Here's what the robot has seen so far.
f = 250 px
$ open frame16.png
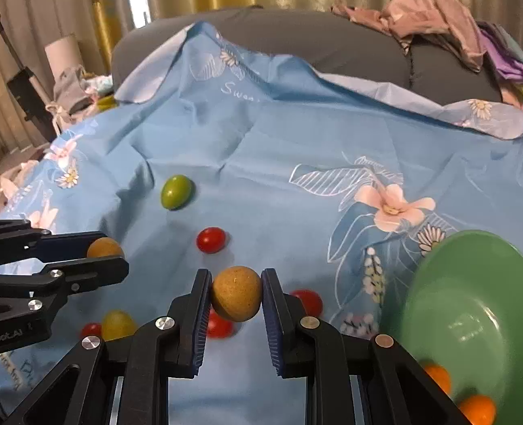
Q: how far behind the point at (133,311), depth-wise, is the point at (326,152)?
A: Approximately 0.151 m.
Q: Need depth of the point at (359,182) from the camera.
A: I'd estimate 0.267 m.
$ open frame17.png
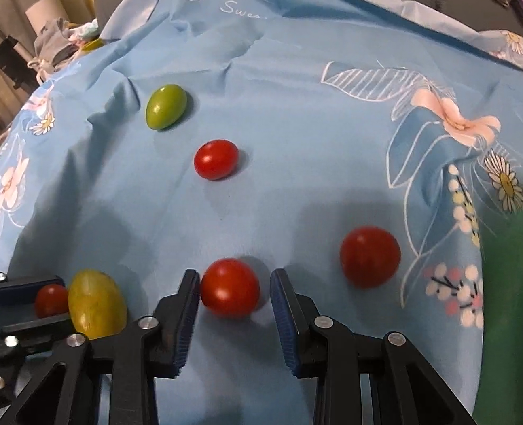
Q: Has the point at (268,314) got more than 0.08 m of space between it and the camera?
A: Yes.
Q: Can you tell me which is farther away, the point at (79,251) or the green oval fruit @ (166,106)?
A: That would be the green oval fruit @ (166,106).
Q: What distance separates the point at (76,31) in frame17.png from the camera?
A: Roughly 0.401 m.
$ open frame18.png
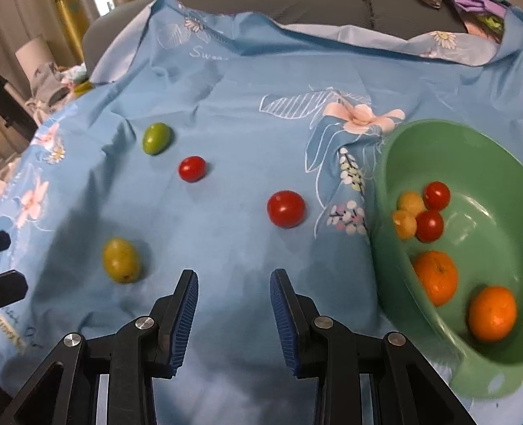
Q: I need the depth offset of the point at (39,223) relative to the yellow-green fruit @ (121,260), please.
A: Approximately 0.063 m.
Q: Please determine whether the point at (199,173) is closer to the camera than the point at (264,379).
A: No.
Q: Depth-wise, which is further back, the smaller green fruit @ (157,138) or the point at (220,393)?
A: That's the smaller green fruit @ (157,138).
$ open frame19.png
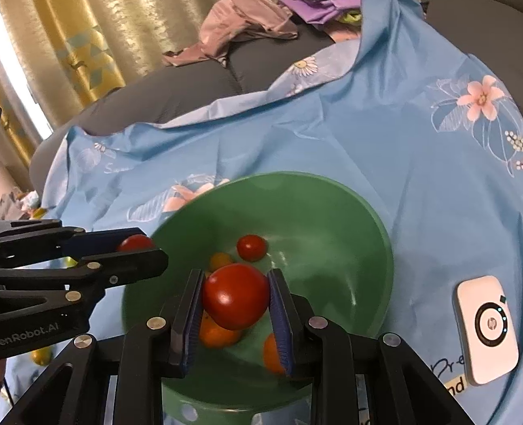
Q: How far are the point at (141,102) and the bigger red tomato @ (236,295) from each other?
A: About 0.630 m.
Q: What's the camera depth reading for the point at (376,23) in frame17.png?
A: Looks like 0.312 m.
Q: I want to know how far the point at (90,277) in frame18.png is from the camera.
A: Around 0.192 m.
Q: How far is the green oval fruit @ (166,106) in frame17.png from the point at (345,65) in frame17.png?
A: They're about 0.154 m apart.
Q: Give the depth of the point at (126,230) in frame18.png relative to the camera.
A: Around 0.223 m.
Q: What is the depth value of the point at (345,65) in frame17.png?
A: Close to 0.176 m.
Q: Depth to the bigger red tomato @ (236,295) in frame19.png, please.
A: It's 0.100 m away.
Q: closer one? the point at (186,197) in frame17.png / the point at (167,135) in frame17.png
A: It's the point at (186,197) in frame17.png.
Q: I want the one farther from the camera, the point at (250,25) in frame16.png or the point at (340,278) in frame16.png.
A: That would be the point at (250,25) in frame16.png.
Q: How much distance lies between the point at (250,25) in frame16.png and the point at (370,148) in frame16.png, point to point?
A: Close to 0.365 m.
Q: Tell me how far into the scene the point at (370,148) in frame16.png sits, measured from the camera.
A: Around 0.356 m.
